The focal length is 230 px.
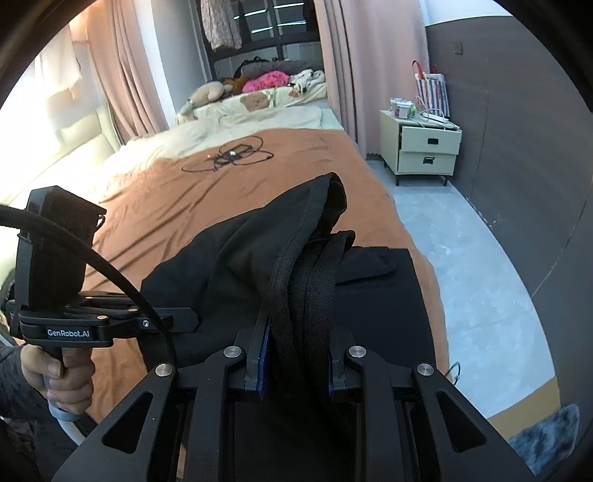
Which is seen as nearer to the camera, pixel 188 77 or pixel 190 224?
pixel 190 224

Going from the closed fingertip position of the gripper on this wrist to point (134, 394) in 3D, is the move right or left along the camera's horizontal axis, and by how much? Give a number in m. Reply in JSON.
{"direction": "left", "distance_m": 0.048}

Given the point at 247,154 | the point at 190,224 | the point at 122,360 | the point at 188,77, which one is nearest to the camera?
the point at 122,360

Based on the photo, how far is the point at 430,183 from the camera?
1387 millimetres

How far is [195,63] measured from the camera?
1311 mm

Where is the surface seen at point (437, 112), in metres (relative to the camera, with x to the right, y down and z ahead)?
(1.012, -0.970, 1.224)

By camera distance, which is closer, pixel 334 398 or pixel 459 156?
pixel 334 398

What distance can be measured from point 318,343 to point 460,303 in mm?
978

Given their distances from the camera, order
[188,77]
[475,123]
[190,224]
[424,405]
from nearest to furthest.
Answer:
[424,405] → [190,224] → [475,123] → [188,77]

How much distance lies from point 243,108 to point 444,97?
135.4 centimetres

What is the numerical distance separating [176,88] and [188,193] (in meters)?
1.328

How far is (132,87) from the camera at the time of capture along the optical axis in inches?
37.77

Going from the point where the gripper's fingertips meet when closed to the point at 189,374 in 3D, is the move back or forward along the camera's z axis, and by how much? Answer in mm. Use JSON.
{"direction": "back", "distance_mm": 65}

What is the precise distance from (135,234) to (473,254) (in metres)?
1.324

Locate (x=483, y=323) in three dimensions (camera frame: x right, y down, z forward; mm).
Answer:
(747, 286, 673)

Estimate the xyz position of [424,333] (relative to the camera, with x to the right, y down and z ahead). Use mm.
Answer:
(114, 73, 176)

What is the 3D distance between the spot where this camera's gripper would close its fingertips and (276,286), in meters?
0.049

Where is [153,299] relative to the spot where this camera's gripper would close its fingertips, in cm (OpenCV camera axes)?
(-12.5, 0.7, 5.0)

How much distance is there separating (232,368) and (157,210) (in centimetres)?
54.2

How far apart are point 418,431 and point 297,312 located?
0.196 feet

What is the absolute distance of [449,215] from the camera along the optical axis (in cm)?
113.9

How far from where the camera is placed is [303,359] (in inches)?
3.27

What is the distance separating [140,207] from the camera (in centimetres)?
53.0

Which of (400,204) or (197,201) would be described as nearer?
(197,201)

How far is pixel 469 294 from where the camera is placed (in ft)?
2.574

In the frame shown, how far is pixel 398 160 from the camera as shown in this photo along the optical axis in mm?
1300

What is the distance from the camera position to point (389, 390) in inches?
2.14
